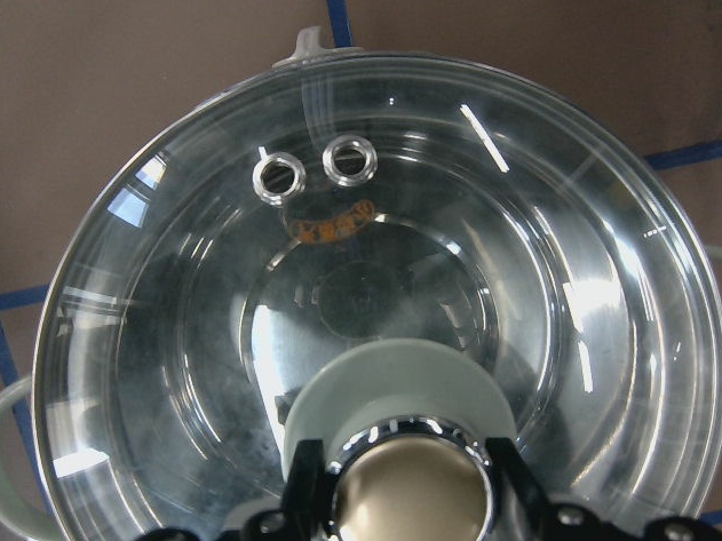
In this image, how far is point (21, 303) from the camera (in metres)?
0.31

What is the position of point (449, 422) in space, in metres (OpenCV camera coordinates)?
(0.023, 0.040, 0.140)

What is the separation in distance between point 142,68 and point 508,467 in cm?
27.6

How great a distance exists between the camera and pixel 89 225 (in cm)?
17.7

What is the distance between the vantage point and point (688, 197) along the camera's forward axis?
307 millimetres

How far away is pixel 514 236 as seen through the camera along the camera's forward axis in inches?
10.10

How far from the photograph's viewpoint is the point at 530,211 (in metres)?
0.24

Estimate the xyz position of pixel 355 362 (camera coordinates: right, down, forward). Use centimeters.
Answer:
(-0.2, 2.8, 16.1)

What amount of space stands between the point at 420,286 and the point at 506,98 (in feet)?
0.41

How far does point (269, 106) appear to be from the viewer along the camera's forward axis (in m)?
0.19

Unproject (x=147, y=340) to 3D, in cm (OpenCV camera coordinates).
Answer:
(-9.0, 2.9, 22.3)

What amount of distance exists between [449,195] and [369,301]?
71mm

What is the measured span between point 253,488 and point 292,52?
23.1cm

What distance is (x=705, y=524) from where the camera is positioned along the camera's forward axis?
0.10 metres

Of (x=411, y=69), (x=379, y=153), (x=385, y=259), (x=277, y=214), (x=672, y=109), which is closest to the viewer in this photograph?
(x=411, y=69)

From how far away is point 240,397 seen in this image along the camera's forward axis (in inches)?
10.62

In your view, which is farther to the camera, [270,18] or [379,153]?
[270,18]

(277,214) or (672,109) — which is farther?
(672,109)

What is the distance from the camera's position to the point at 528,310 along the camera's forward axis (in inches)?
10.59

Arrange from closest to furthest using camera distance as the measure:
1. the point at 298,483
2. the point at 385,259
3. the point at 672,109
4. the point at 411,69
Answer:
the point at 298,483, the point at 411,69, the point at 385,259, the point at 672,109

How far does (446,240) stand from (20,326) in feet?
0.84

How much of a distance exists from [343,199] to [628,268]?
5.00 inches
